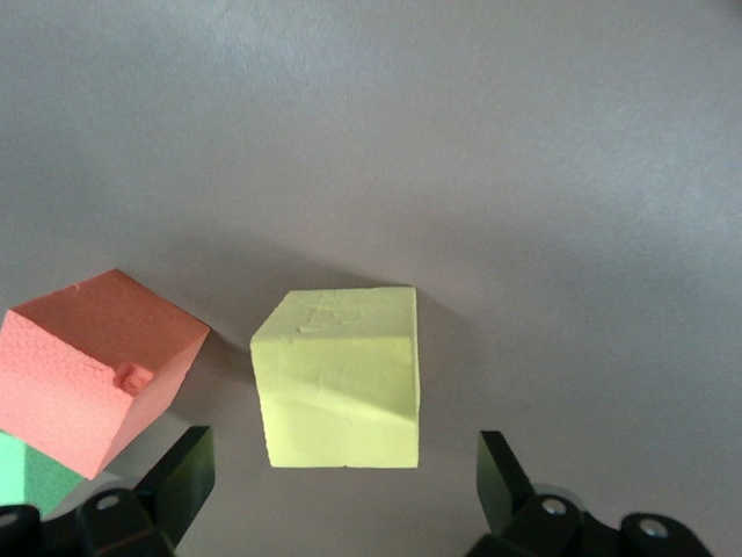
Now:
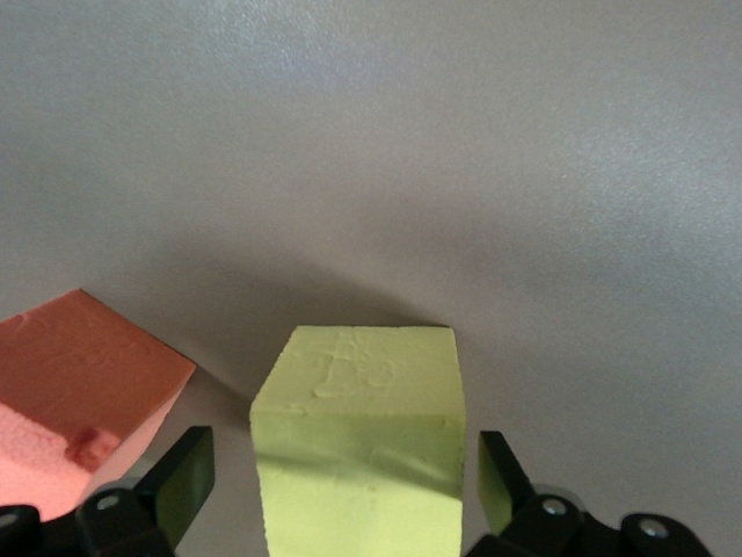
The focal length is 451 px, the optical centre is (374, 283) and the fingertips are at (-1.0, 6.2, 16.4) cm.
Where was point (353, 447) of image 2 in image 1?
[328, 365]
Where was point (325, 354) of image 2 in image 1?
[310, 307]
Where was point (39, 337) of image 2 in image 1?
[89, 301]
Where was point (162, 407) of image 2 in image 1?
[185, 358]
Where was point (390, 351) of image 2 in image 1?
[361, 302]
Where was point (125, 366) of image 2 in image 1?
[154, 325]
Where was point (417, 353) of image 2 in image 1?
[383, 303]
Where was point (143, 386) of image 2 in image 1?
[169, 340]
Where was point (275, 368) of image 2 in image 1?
[271, 316]
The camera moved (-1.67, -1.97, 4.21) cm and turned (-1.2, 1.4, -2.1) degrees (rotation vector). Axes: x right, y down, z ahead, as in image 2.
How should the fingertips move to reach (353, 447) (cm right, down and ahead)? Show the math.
Same point in image 1: (328, 365)
Lens distortion: small
With the camera's turn undone = (328, 365) rotated by (1.2, -1.4, 2.1) degrees = (314, 354)
Shift in y = 354 − 447 = -93 px
Pixels from centre = 354 − 283 = 71 px
Depth = (focal length × move down − pixels from centre × move ahead) ÷ shift = (451 × (-1.97) − 71 × 4.21) ÷ (-93) = (-888.47 − 298.91) ÷ (-93) = -1187.38 ÷ (-93) = 12.8 cm
Right of the camera = (x − centre x) × depth ÷ focal length = (353 − 374) × 12.8 ÷ 451 = -0.6 cm
Down from the camera = (y − centre y) × depth ÷ focal length = (447 − 283) × 12.8 ÷ 451 = 4.7 cm
Offset = (right, down, depth) − fingertips = (-0.6, 4.7, 12.8) − (-1.0, 6.2, 16.4) = (0.4, -1.5, -3.6) cm
Between the fingers? no
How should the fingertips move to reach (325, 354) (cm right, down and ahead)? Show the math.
Same point in image 1: (310, 307)
Lens distortion: small
With the camera's turn undone = (310, 307) rotated by (1.2, -1.4, 2.1) degrees = (298, 295)
Shift in y = 295 − 354 = -59 px
Pixels from centre = 295 − 283 = 12 px
Depth = (focal length × move down − pixels from centre × move ahead) ÷ shift = (451 × (-1.97) − 12 × 4.21) ÷ (-59) = (-888.47 − 50.52) ÷ (-59) = -938.99 ÷ (-59) = 15.9 cm
Right of the camera = (x − centre x) × depth ÷ focal length = (325 − 374) × 15.9 ÷ 451 = -1.7 cm
Down from the camera = (y − centre y) × depth ÷ focal length = (354 − 283) × 15.9 ÷ 451 = 2.5 cm
Offset = (right, down, depth) − fingertips = (-1.7, 2.5, 15.9) − (-1.0, 6.2, 16.4) = (-0.7, -3.7, -0.5) cm
Between the fingers? no
